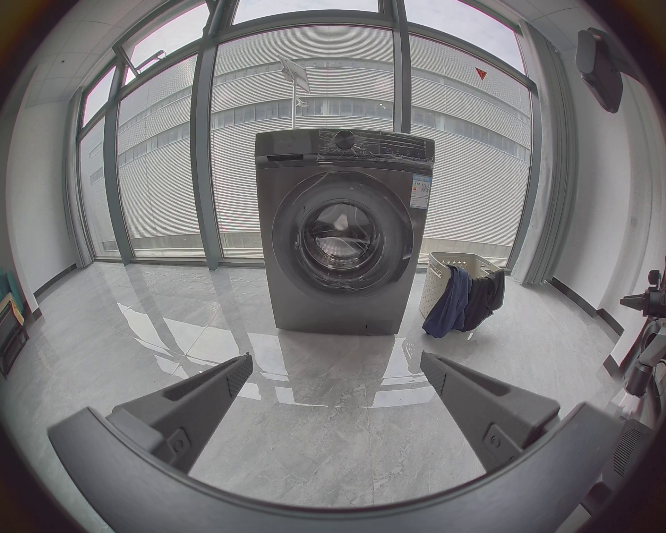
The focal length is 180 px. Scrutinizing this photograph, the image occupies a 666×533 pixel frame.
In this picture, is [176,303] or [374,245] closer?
[374,245]

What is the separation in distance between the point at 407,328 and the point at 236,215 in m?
1.48

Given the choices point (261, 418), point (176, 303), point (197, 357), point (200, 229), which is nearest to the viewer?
point (261, 418)

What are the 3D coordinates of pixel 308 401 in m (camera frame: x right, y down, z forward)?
(-0.083, 0.473, 0.537)

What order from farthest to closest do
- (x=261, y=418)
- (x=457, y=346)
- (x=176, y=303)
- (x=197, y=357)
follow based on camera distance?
(x=176, y=303) > (x=457, y=346) > (x=197, y=357) > (x=261, y=418)

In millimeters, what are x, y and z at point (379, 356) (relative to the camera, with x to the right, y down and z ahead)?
(203, 392, 722)

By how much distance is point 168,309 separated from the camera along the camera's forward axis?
2.925 ft

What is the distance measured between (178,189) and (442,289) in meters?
2.10

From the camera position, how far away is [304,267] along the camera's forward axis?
67.9 cm

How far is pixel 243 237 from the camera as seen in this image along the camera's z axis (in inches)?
56.87

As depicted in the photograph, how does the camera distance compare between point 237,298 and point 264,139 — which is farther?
point 237,298

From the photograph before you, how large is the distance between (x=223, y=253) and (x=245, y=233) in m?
0.32

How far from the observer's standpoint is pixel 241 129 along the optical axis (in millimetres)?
1066

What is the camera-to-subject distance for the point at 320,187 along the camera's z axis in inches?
21.73

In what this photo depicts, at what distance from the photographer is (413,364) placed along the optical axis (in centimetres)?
67.1

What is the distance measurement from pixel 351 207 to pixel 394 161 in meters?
0.20

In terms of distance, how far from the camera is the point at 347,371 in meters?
0.65

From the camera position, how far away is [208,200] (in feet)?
4.06

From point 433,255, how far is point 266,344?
0.96m

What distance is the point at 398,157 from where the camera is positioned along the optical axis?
1.593 ft

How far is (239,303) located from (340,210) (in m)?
0.85

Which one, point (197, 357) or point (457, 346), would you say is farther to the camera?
point (457, 346)

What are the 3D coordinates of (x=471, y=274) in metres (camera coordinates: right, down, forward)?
(0.854, 0.051, 0.936)
